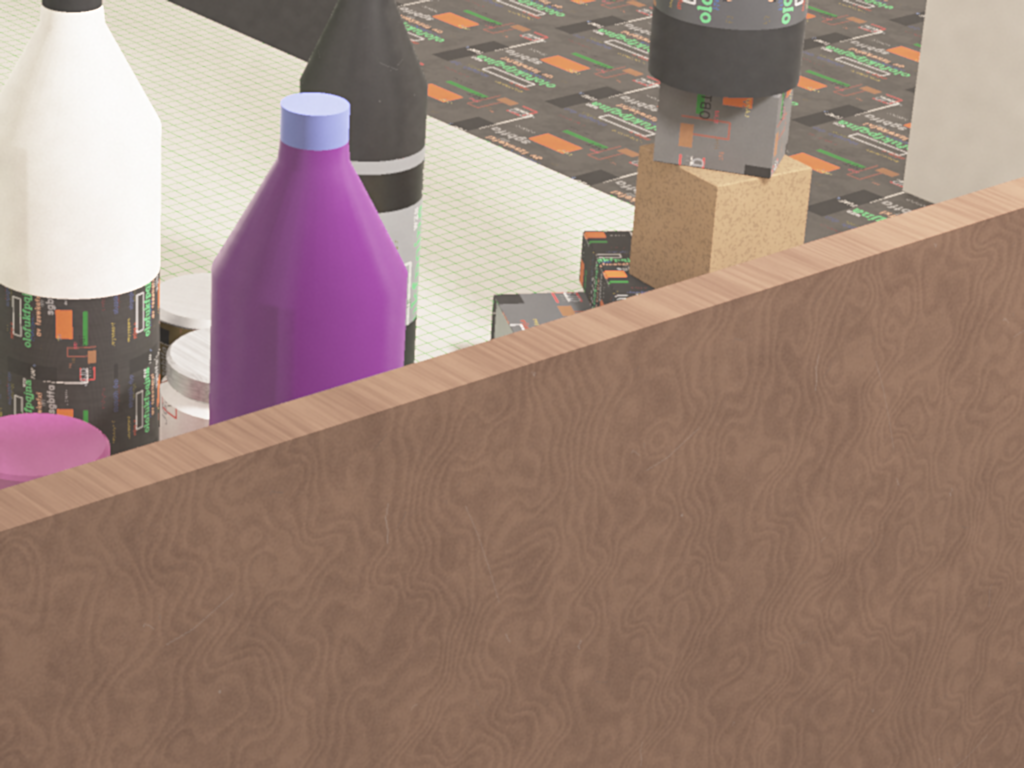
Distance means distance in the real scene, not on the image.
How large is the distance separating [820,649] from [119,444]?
540mm

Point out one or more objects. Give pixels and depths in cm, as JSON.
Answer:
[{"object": "box", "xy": [722, 131], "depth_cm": 155.2}]

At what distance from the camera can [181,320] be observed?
146.3 centimetres

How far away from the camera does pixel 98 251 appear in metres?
1.357

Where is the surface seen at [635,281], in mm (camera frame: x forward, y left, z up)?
(1620, -74, 61)

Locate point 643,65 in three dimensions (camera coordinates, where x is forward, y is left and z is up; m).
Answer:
(4.909, -0.238, 0.576)

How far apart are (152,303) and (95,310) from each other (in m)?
0.038

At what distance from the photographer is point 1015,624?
106.1 centimetres

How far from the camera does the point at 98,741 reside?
29.50 inches

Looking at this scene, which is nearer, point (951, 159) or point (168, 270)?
point (168, 270)

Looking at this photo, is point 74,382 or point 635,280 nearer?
point 74,382

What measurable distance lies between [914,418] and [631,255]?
670mm

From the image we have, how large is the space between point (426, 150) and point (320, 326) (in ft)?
2.907

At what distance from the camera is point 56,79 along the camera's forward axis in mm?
1333

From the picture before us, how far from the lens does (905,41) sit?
5.139 metres

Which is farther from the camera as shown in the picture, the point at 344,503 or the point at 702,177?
the point at 702,177

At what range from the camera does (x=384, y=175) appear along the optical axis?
158.9 cm

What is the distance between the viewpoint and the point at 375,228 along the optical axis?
1196mm
